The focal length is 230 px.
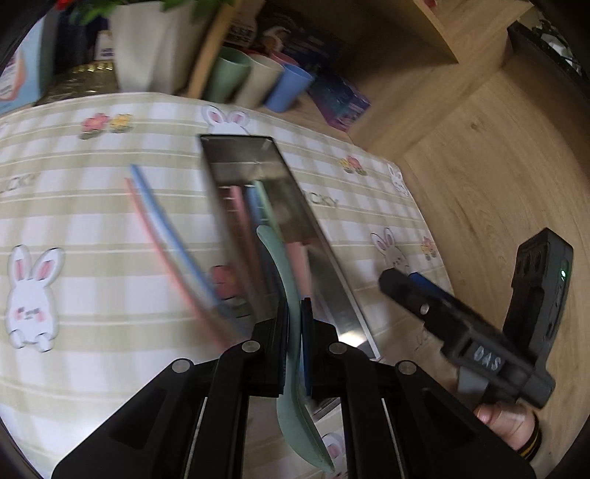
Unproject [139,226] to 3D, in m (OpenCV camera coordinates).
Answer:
(-0.139, -0.017, 0.171)

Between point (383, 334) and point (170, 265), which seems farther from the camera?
point (383, 334)

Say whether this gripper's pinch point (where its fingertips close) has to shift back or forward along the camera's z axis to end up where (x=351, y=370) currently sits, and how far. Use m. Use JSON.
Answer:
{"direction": "back", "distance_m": 0.068}

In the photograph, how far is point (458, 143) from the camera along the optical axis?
0.407 meters

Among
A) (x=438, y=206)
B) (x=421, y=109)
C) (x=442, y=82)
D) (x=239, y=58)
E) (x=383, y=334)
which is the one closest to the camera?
(x=383, y=334)

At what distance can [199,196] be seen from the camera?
0.218 meters

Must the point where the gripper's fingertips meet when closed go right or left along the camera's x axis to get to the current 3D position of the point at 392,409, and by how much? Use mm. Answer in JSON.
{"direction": "right", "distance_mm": 33}

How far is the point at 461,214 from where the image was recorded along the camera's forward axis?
0.427m

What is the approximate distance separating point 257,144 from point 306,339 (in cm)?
23.9

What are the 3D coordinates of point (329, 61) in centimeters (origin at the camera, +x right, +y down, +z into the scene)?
(10.4, -53.4, 49.3)

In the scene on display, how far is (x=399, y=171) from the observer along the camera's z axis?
56.2cm

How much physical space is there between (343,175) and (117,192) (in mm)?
349

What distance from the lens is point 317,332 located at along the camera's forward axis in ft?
0.288

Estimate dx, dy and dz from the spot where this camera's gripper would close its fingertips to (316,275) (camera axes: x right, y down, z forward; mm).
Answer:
(24, -3, 105)

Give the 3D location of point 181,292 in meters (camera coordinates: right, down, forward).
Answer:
(-0.092, 0.039, 0.169)

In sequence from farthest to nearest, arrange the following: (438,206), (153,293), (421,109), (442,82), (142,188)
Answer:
(438,206)
(421,109)
(442,82)
(142,188)
(153,293)

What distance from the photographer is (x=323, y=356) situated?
0.074 m

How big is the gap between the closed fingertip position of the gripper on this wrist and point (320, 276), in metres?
0.104

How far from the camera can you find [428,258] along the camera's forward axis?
428 millimetres

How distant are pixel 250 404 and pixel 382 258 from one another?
0.893ft

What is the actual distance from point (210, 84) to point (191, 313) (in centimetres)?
34.4

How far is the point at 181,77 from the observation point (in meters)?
0.266

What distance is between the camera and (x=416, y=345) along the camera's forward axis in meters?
0.286

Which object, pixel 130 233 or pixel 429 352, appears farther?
pixel 429 352

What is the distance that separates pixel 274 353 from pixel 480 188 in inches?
22.00

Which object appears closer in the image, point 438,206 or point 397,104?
point 397,104

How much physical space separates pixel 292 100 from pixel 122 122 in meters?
0.337
